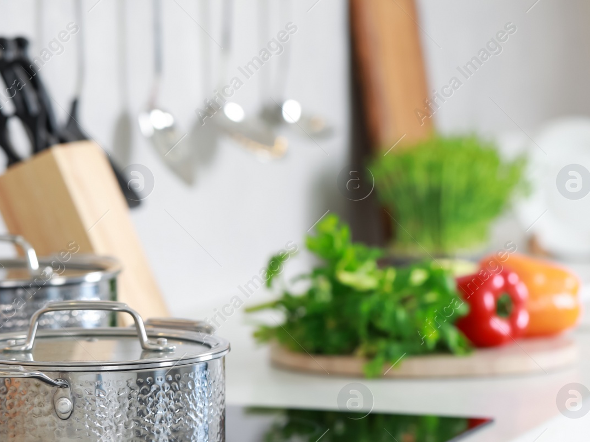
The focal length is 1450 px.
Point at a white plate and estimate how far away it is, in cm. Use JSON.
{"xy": [584, 189], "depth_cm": 253.0}
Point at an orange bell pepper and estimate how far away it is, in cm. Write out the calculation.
Position in the image: (543, 292)
Opposite edges: (508, 254), (573, 325)
Size in the image = sqrt((573 - 508)^2 + (325 - 254)^2) = 96 px
True size: about 10.8 cm
Depth = focal length * true size / size in the image = 1450 * 10.8 / 96 = 163.1 cm
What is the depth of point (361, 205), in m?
2.361
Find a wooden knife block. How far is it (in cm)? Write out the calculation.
Position in the image: (77, 215)
Opposite edges: (19, 163), (167, 308)
Size in the image = sqrt((167 - 19)^2 + (308 - 163)^2) = 207 px
True size: about 20.7 cm
Depth = focal length * true size / size in the image = 1450 * 20.7 / 207 = 145.0 cm
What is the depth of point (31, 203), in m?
1.451
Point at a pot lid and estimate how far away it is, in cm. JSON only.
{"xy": [91, 345], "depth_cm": 108.8}
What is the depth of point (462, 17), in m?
2.704
